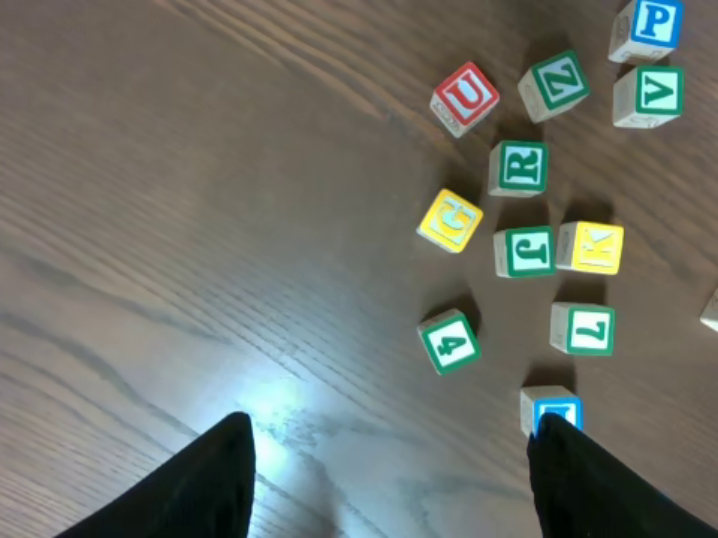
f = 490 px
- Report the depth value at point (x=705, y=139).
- I'd estimate 0.316 meters.
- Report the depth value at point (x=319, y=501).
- I'd estimate 0.334 meters.
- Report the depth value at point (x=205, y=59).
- I'd estimate 0.331 meters.
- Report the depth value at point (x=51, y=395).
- I'd estimate 0.340 meters.
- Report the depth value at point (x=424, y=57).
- I'd estimate 0.324 meters.
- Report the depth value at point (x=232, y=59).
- I'd estimate 0.330 meters.
